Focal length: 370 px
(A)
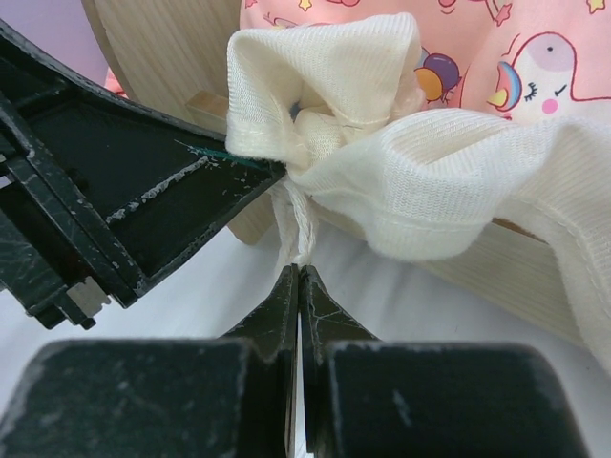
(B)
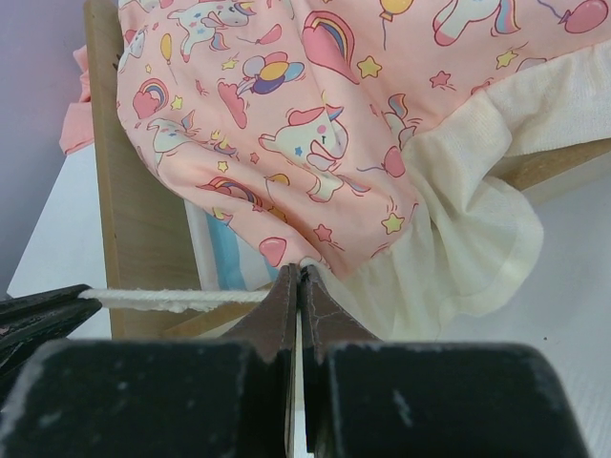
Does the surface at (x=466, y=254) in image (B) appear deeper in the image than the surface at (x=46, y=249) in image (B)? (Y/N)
N
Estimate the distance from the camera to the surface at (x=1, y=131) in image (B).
approx. 0.551 m
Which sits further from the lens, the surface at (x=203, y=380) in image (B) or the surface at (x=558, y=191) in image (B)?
the surface at (x=558, y=191) in image (B)
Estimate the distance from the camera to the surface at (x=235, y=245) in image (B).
approx. 0.276 m
